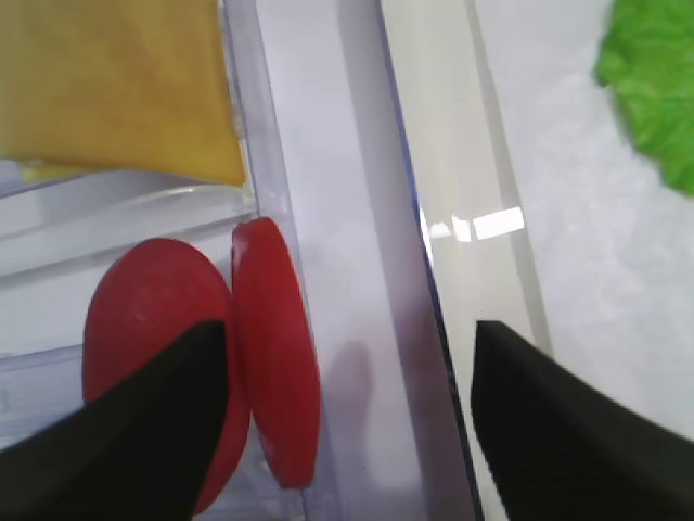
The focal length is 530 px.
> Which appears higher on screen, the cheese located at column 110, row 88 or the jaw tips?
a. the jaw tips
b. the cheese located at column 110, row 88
b. the cheese located at column 110, row 88
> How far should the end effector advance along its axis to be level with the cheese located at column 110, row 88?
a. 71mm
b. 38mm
a. 71mm
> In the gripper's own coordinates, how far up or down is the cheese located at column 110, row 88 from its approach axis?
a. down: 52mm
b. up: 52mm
b. up: 52mm
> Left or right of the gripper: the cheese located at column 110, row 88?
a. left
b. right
a. left
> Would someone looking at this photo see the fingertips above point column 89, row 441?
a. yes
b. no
a. yes
